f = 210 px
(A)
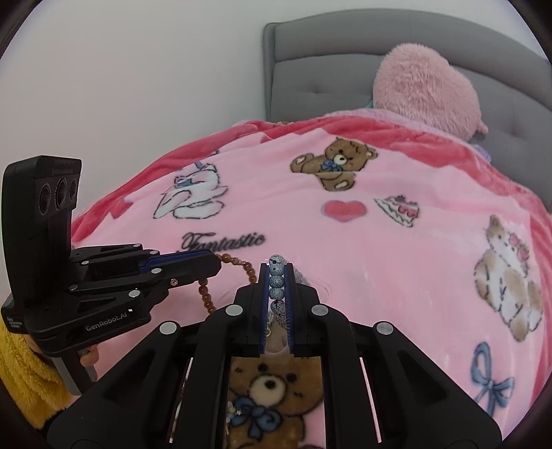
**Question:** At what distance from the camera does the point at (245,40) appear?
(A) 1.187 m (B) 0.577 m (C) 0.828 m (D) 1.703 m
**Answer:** C

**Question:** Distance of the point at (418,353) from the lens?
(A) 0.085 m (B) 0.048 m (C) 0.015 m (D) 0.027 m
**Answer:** B

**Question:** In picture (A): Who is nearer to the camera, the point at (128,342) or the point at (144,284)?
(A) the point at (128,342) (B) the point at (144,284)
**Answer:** B

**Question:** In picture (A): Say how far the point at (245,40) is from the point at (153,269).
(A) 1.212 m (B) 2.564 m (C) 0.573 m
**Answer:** A

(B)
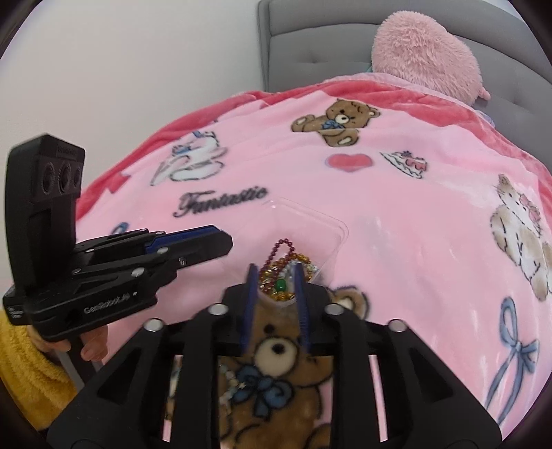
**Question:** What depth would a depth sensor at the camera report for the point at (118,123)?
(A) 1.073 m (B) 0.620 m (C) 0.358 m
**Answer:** B

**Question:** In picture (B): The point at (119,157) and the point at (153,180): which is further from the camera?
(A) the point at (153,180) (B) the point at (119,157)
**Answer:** B

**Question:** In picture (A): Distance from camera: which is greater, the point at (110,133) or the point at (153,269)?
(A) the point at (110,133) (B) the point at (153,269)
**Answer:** A

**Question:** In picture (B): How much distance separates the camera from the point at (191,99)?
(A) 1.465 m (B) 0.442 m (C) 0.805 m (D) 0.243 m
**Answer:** C

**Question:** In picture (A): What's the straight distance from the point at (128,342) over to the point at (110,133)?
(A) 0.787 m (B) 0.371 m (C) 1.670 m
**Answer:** A

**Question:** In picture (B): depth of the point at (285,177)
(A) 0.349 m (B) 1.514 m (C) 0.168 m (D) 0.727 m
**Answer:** A

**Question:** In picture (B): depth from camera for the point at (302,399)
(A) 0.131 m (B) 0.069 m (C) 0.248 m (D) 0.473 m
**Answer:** A

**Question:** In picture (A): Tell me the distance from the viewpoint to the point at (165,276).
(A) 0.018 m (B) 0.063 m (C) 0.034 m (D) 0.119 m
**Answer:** D

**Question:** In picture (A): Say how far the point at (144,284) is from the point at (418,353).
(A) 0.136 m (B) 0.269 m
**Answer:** A

